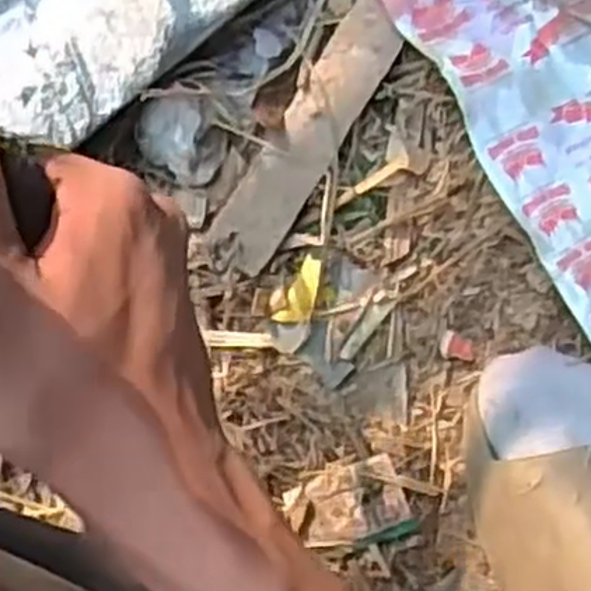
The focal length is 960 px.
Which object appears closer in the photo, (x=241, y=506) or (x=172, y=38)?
(x=241, y=506)

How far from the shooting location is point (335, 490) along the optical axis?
0.52 meters

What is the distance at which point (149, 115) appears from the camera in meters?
0.50

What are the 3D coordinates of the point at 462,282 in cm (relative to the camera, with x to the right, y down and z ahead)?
(9.3, -0.7, 53.0)

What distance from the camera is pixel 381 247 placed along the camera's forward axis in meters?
0.52

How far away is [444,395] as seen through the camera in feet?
1.74

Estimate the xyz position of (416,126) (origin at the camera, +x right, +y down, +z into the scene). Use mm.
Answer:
(65, -89, 514)

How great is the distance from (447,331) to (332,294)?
0.07 m

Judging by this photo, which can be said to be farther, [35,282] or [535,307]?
[535,307]

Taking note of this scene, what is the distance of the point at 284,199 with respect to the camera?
19.93 inches

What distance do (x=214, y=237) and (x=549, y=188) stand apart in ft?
0.57

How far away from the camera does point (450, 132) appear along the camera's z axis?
51.6 cm

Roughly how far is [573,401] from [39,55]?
310mm

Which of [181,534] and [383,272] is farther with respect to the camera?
[383,272]

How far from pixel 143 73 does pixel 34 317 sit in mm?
229

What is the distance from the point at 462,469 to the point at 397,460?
3.8 cm

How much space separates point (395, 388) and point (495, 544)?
9.9 cm

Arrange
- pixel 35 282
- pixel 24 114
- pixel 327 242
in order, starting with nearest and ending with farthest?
pixel 35 282
pixel 24 114
pixel 327 242

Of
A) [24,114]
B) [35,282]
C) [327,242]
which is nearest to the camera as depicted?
[35,282]

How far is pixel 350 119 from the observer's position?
19.79 inches

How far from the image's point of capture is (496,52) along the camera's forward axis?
490 mm

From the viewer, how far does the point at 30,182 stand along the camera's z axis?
0.28m

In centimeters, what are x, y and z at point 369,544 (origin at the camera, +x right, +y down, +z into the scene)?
(4.1, 13.8, 52.2)
